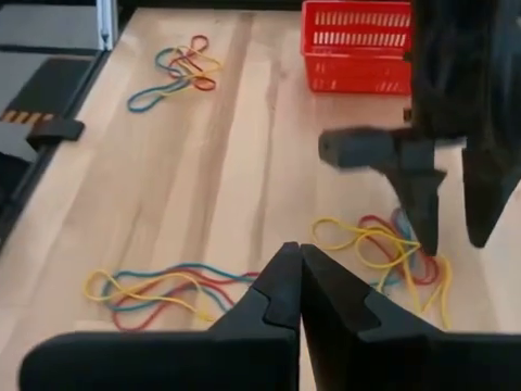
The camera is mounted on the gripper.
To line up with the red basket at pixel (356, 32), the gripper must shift right.
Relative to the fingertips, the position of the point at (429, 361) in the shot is lower.
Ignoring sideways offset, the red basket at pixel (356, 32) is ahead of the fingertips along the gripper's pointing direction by 40.2 cm.
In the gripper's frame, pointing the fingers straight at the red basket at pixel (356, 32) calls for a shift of 10.2 cm right and 9.6 cm up.
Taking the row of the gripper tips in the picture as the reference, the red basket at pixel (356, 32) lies above it.
